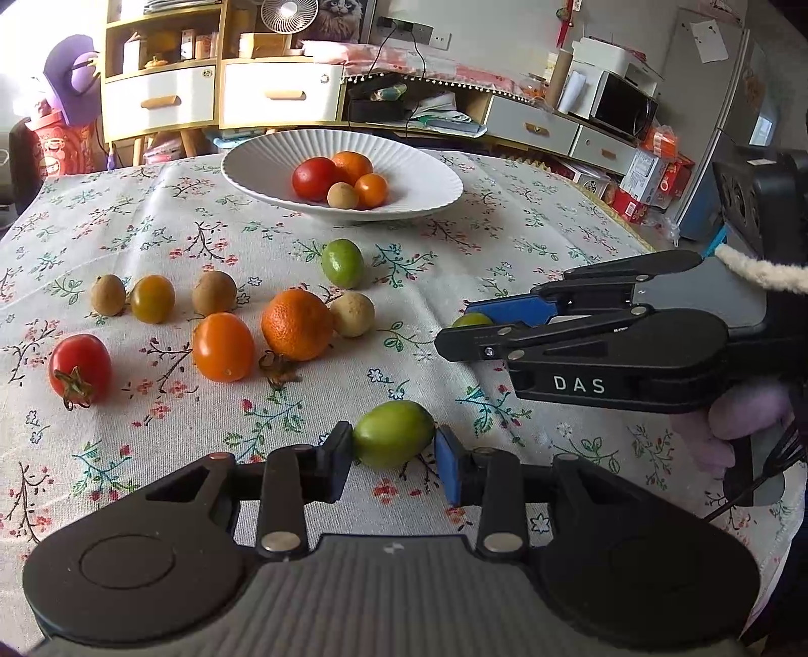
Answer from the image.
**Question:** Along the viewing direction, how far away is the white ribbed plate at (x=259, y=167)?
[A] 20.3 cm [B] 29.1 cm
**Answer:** [B] 29.1 cm

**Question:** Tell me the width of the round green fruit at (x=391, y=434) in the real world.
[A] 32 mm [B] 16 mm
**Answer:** [A] 32 mm

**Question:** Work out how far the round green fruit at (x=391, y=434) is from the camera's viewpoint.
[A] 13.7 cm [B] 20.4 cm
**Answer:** [A] 13.7 cm

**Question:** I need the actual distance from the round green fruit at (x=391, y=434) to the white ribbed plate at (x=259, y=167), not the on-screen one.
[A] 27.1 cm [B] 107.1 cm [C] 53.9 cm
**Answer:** [A] 27.1 cm

